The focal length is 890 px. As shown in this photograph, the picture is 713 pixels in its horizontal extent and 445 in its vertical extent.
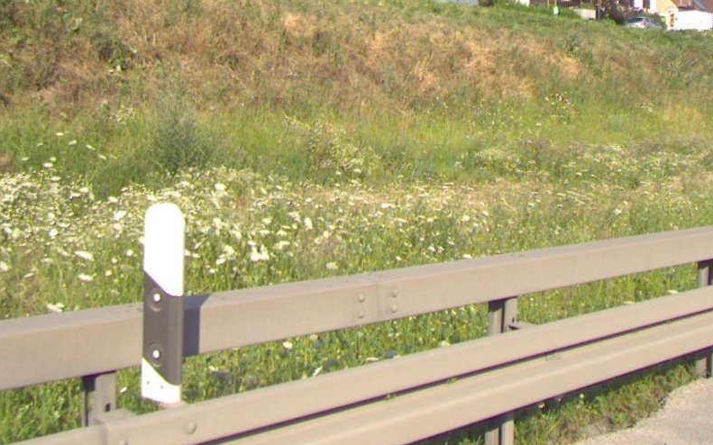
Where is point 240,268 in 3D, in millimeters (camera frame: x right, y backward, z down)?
(-881, -6802, 336)

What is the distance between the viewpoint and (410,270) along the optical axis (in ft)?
25.1

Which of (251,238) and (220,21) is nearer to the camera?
(251,238)

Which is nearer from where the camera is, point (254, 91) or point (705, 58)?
point (254, 91)

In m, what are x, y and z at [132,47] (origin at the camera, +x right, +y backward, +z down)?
(-4.82, -18.85, -3.63)

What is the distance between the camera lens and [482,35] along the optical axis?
37458 mm

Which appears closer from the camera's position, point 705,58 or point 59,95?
point 59,95

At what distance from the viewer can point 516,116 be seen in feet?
92.9

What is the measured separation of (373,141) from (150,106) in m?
6.23

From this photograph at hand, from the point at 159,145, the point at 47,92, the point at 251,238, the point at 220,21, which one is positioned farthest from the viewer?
the point at 220,21

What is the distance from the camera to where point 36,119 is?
1454 centimetres

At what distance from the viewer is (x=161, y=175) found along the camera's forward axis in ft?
44.6

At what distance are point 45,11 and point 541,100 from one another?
19.4 m

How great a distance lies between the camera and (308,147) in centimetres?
1793

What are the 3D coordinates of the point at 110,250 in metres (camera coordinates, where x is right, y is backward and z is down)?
(-1.67, -6.03, 0.18)

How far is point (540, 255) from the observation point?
8.36 metres

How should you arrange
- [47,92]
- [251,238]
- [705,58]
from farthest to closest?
[705,58] → [47,92] → [251,238]

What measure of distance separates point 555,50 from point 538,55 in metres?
2.82

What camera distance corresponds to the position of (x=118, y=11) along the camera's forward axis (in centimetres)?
2008

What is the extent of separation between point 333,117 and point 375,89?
545 cm

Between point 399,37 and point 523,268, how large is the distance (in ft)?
74.9

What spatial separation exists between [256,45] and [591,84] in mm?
17888

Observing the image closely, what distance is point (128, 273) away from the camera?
22.1ft
